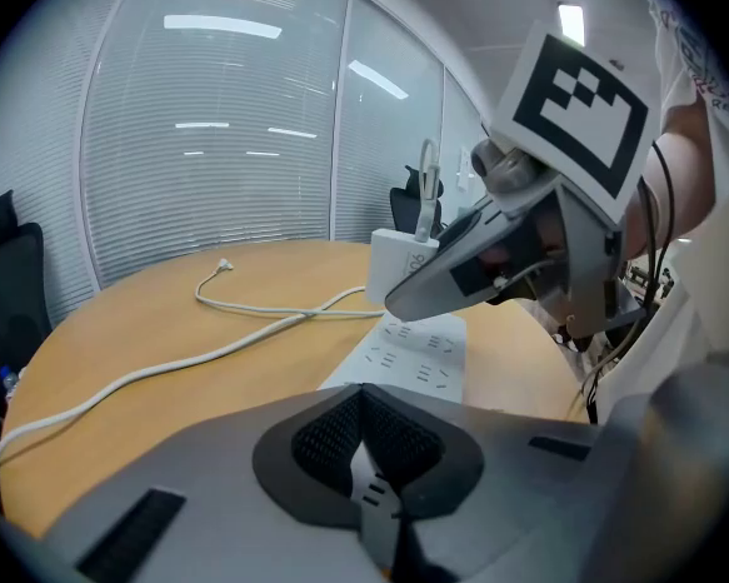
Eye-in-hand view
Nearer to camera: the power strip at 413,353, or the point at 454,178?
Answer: The power strip at 413,353
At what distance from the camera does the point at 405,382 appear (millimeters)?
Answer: 116 mm
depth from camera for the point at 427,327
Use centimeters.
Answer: 18.1 cm
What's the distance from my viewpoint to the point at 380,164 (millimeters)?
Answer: 1013 mm
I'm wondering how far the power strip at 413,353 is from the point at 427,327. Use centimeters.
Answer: 4.7 cm
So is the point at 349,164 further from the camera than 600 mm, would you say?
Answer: Yes
